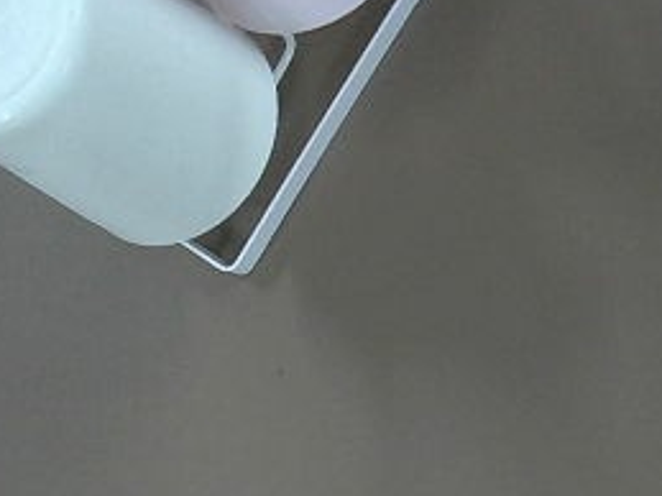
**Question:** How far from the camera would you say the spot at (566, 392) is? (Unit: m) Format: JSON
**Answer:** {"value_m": 0.410}

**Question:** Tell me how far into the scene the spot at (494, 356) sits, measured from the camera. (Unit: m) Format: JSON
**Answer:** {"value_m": 0.420}

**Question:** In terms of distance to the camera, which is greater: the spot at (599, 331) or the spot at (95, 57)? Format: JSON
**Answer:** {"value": "spot at (599, 331)"}

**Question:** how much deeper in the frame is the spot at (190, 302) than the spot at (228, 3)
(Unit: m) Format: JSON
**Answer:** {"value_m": 0.102}

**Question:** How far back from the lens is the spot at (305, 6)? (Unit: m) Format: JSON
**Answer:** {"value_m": 0.356}

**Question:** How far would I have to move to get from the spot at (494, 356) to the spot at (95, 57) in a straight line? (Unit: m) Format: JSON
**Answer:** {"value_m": 0.183}

